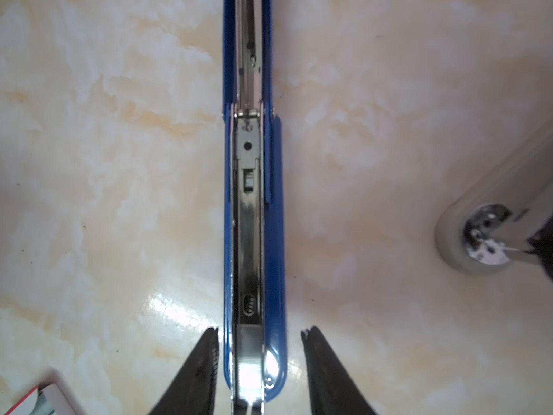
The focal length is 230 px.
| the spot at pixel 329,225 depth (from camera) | 136 mm |
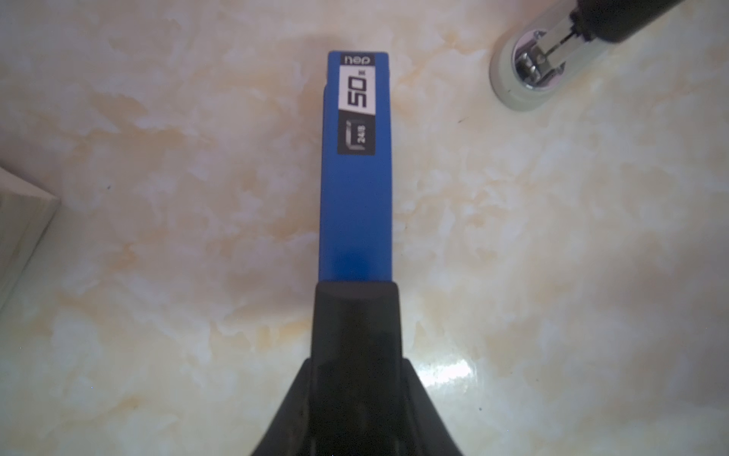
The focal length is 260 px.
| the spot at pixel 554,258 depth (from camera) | 144 mm |
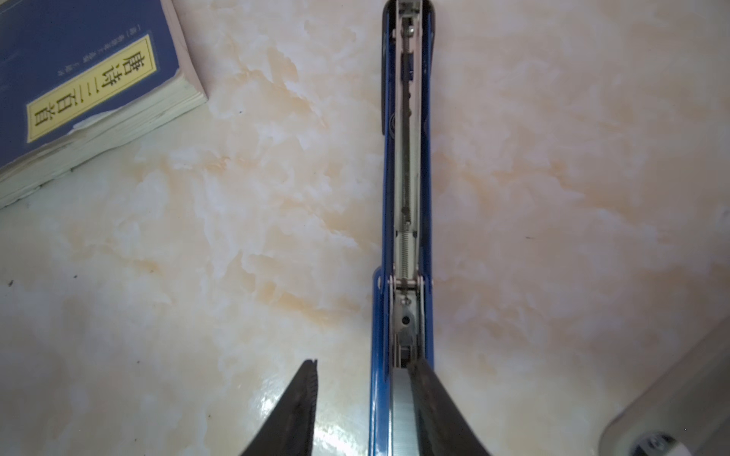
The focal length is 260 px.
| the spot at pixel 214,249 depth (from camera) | 158 mm |
